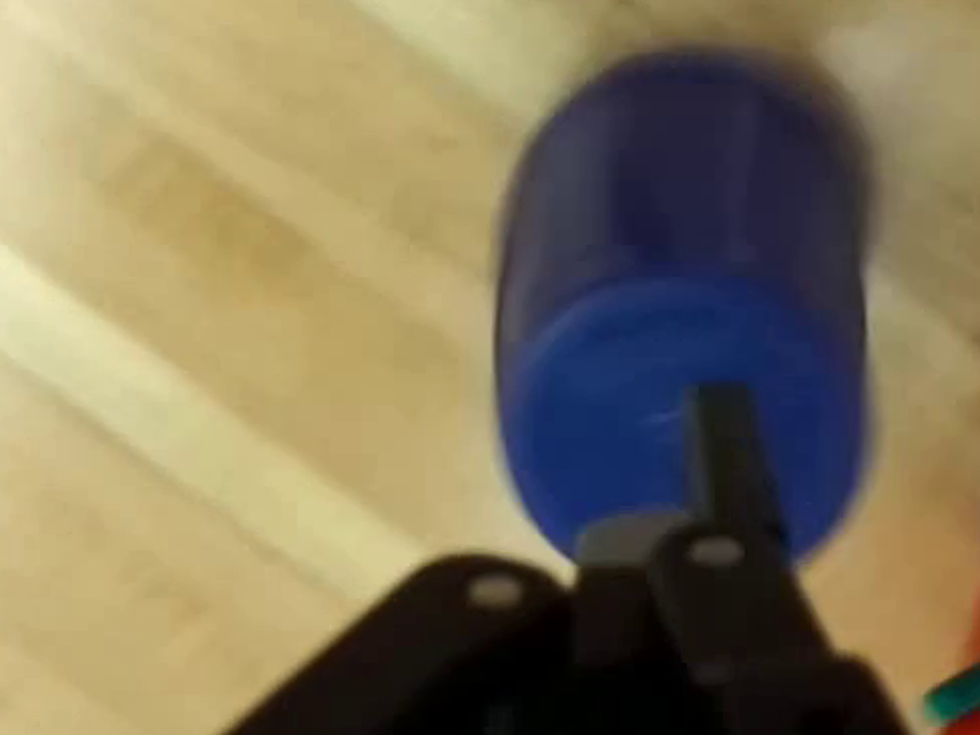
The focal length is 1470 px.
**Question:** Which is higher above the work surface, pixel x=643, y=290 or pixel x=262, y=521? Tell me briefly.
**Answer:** The one that's higher is pixel x=643, y=290.

